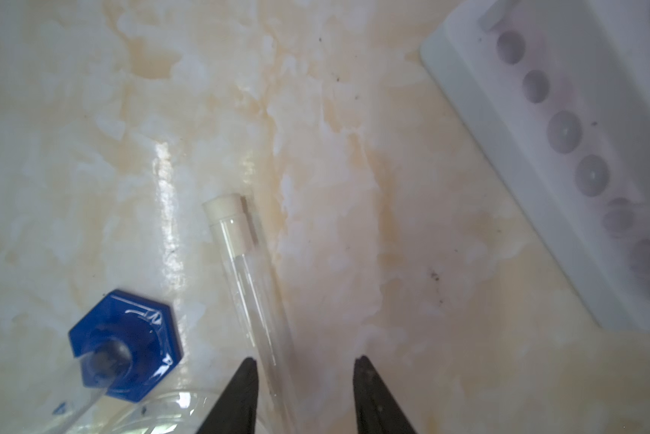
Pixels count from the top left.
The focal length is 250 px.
If the blue-based cylinder near (126, 354) is dragged toward the white-capped test tube near (246, 267), which side of the blue-based cylinder near (126, 354) trails, left or right? left
If the arm swaps the places of the white-capped test tube near (246, 267) and the blue-based cylinder near (126, 354), which way does the white-capped test tube near (246, 267) travel in the image, right or left? left
